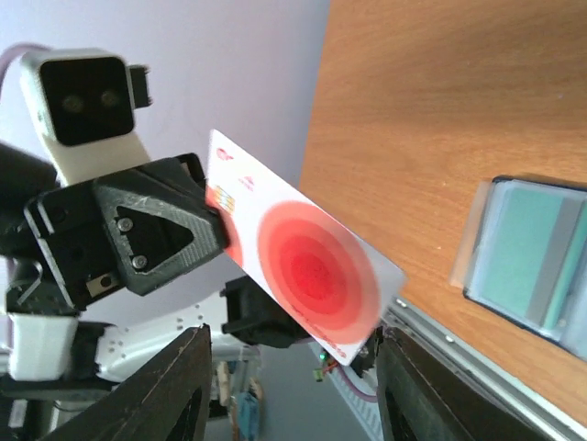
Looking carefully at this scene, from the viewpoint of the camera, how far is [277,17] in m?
0.668

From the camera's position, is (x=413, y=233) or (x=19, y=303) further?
(x=413, y=233)

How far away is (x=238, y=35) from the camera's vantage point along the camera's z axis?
65.4 centimetres

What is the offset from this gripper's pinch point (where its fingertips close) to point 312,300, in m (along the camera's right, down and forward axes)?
(0.007, -0.005, 0.031)

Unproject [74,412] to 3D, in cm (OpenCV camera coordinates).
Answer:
(-47.2, 42.6, 77.9)

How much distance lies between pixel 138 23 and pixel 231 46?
157mm

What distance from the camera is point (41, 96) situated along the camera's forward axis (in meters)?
0.163

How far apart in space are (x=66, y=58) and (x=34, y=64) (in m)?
0.014

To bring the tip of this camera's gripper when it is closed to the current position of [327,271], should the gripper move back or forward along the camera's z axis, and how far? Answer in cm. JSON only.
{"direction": "forward", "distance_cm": 2.1}

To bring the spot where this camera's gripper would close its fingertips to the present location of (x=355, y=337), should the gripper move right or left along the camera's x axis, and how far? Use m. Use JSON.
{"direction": "right", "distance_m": 0.021}

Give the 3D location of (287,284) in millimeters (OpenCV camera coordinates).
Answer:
(-1, 25, 135)

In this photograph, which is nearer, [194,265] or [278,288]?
[278,288]

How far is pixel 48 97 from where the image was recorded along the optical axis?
0.539 ft

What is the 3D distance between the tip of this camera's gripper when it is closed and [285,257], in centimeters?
3.9

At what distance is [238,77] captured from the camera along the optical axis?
67.1cm

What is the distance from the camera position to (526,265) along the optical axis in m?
0.247

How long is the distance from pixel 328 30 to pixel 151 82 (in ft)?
1.051

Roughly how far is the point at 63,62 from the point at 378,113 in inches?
14.39

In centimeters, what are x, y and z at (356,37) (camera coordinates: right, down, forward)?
(9.6, -26.5, 52.6)

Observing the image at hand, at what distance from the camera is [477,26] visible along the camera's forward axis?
12.57 inches

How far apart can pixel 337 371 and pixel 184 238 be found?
0.357 m

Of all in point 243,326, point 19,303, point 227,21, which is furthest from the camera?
point 227,21

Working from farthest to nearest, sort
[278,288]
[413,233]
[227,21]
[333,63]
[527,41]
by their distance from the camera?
1. [227,21]
2. [333,63]
3. [413,233]
4. [527,41]
5. [278,288]

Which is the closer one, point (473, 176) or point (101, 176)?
point (101, 176)

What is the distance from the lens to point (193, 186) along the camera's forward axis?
0.174 metres

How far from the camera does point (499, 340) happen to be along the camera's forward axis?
0.897 ft

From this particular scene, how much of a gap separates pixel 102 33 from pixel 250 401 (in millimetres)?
734
